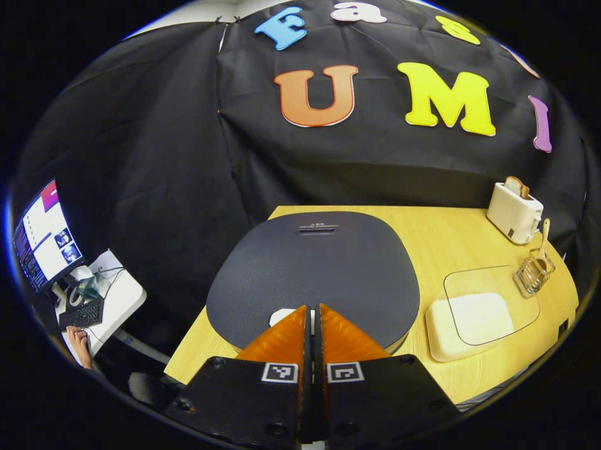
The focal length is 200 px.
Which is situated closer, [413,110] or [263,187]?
[413,110]

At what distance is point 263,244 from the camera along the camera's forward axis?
232 mm

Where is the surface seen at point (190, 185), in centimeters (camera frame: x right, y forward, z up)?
(-44.5, 69.7, 17.7)

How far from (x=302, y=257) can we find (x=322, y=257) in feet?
0.07

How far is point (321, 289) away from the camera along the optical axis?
16.2 centimetres

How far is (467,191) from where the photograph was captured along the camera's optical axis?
0.52m

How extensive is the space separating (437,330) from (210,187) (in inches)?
34.73

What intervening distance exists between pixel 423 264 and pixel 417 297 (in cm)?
31.7

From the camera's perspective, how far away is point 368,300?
0.14 metres

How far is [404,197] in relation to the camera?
0.64 meters

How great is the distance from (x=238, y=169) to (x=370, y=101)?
0.61 m

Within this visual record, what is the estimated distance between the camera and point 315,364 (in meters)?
0.07

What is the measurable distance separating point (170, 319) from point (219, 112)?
1093 mm

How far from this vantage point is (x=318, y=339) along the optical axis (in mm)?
96

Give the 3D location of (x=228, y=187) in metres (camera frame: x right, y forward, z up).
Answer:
(-0.318, 0.825, 0.188)

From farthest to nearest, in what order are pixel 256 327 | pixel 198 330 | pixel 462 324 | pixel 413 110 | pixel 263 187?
pixel 263 187, pixel 413 110, pixel 198 330, pixel 462 324, pixel 256 327

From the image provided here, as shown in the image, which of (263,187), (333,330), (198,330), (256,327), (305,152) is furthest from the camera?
(263,187)

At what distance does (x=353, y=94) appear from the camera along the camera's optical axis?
51.1 cm

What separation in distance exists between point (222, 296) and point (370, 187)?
0.63 metres

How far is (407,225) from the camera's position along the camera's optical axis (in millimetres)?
553

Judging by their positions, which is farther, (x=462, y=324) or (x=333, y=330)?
(x=462, y=324)

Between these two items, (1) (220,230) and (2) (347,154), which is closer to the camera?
(2) (347,154)

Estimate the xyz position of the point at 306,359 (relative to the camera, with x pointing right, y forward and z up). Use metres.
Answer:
(0.001, 0.077, -0.075)
